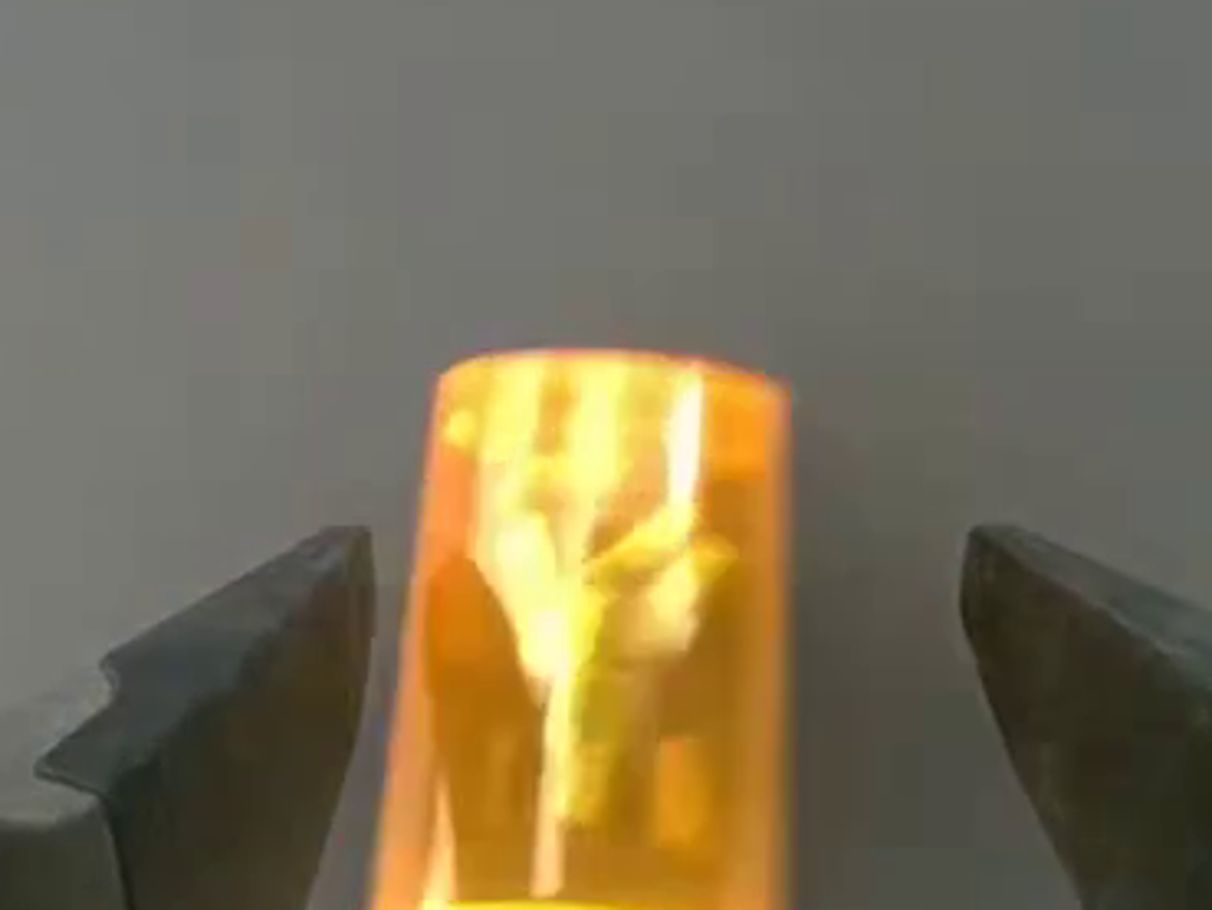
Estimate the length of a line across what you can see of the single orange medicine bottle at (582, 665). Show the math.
Actual span ≈ 3.8 cm
Edges: (402, 665), (789, 665)
Span in the image = 789 - 402 = 387 px
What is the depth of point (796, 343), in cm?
14.8
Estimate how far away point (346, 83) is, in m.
0.158
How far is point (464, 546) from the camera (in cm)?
9.9
